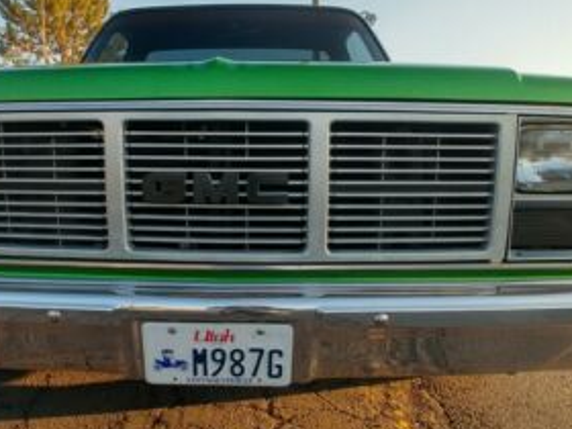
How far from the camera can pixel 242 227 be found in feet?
5.90

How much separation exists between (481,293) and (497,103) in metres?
0.59

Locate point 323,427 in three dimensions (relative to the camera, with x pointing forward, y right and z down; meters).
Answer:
(2.23, 0.14, 0.84)

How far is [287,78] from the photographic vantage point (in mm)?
1739

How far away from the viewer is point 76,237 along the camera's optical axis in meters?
1.81

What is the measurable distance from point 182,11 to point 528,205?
2.49 m

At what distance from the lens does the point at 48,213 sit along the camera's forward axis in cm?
180

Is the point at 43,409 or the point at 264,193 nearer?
the point at 264,193

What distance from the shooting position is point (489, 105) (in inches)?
72.4

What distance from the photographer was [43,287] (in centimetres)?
170

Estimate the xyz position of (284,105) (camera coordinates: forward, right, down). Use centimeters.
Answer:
(173, -1, -33)

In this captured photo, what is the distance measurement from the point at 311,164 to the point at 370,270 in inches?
15.8

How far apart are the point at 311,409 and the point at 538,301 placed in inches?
41.2

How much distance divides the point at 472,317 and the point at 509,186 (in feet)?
1.50

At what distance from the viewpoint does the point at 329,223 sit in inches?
71.9

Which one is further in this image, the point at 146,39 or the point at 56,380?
the point at 146,39

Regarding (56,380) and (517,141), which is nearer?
(517,141)

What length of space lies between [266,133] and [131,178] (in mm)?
453

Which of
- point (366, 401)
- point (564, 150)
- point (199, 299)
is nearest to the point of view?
point (199, 299)

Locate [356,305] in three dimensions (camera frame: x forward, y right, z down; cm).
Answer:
(167, 20, 27)

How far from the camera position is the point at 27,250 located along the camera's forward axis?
5.95ft

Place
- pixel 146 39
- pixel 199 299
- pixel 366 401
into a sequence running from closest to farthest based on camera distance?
pixel 199 299 → pixel 366 401 → pixel 146 39

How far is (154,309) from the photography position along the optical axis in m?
1.61
